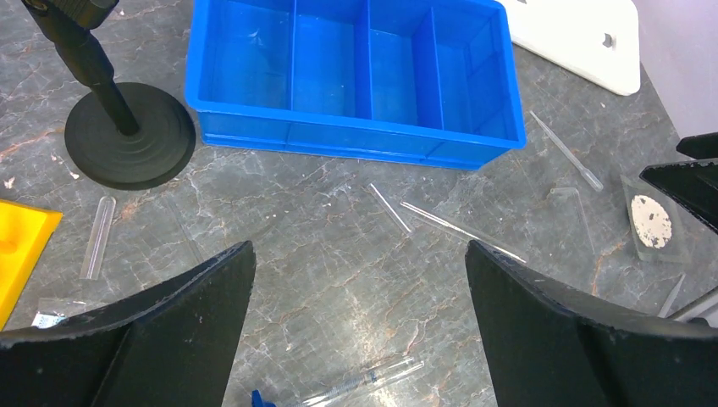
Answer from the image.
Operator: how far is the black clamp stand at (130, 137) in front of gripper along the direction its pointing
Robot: 188 mm
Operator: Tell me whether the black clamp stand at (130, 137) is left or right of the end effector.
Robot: left
